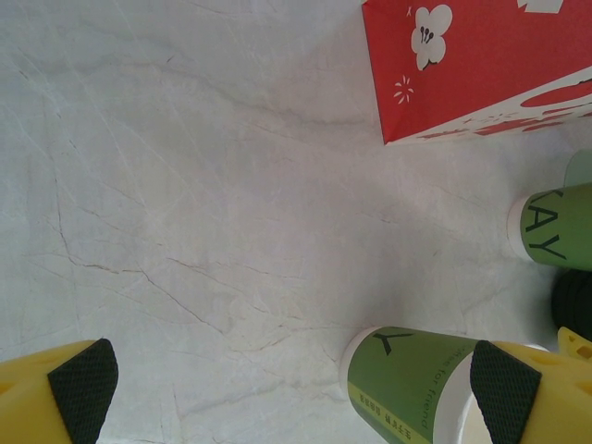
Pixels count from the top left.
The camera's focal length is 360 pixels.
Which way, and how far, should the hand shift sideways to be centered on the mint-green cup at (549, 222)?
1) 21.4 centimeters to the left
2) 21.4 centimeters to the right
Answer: 2) 21.4 centimeters to the right
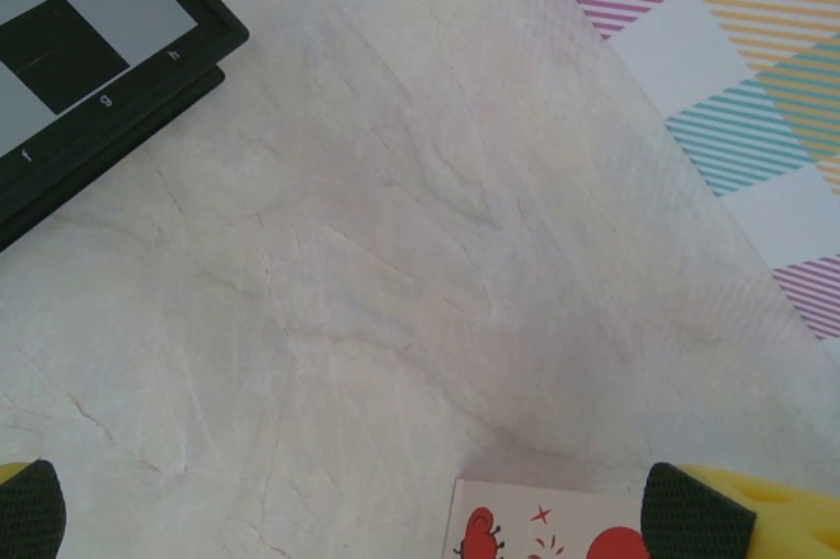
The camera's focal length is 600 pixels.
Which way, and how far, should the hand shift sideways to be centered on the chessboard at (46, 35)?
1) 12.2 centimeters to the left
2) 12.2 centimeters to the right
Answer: 1) 12.2 centimeters to the left
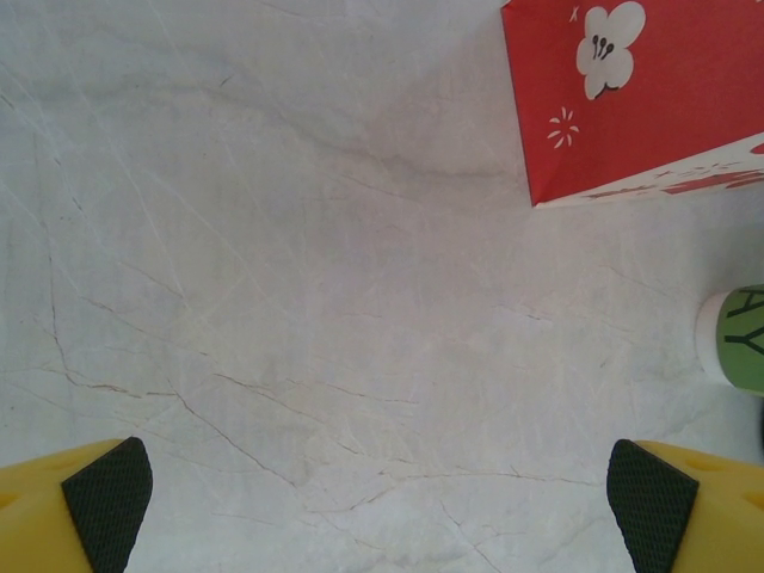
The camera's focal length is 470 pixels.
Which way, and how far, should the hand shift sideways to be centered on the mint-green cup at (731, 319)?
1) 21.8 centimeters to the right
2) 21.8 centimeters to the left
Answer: 1) 21.8 centimeters to the right
